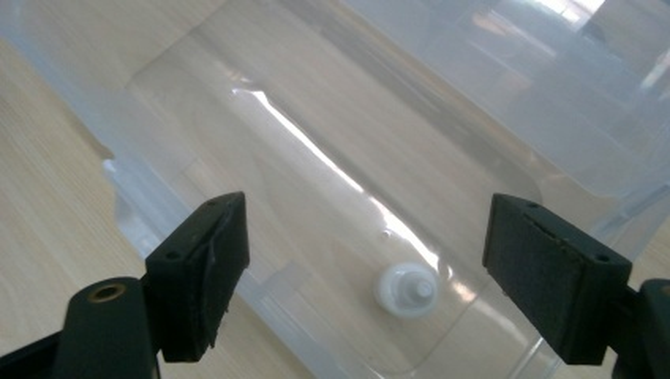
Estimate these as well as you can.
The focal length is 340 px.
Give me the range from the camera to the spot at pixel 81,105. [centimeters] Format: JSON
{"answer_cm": 17.1}
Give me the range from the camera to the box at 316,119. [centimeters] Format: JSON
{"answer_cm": 26.7}
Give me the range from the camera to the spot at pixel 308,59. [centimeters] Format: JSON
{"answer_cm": 28.1}
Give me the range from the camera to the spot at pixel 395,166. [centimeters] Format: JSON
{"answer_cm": 25.5}
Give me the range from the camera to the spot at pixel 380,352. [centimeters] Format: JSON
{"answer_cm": 22.0}
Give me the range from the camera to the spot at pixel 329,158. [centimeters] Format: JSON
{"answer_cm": 25.7}
